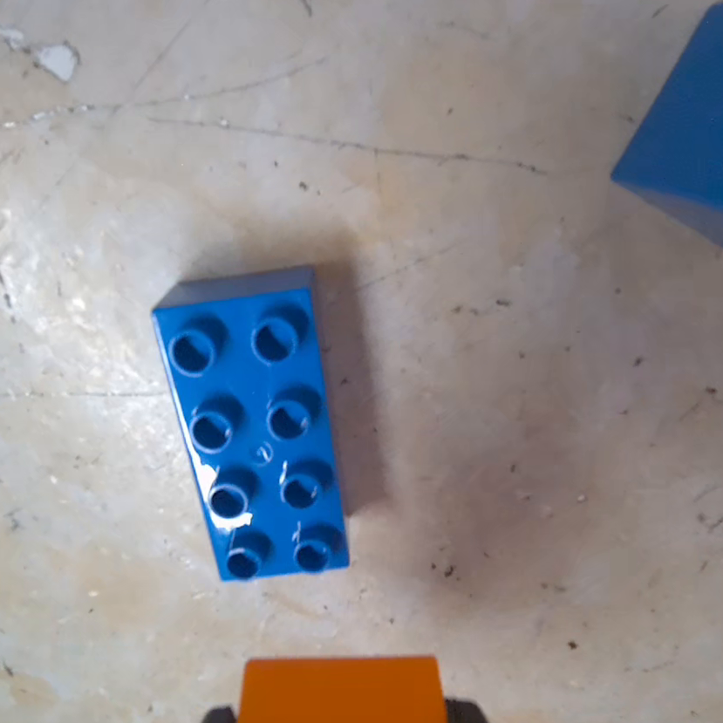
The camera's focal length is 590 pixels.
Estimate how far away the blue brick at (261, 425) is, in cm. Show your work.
Physical size ≈ 3.0 cm
Edges: (184, 435), (328, 417)
Apparent size = √((328 - 184)² + (435 - 417)²) = 145 px
Distance from the camera = focal length × physical size / apparent size = 590 × 3.0 / 145 = 12.2 cm
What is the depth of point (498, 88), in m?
0.117
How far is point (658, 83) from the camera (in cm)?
11.6
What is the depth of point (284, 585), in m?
0.167
